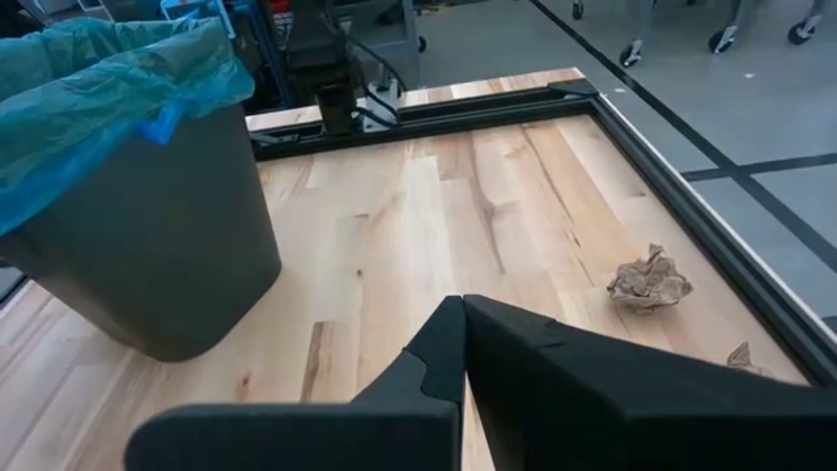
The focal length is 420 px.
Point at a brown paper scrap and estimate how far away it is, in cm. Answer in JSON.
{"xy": [649, 287], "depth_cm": 33.7}
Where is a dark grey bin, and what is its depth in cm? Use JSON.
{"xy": [147, 249], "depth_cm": 29.8}
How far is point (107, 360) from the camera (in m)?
0.39
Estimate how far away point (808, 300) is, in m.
1.23
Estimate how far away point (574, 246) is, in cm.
41.6
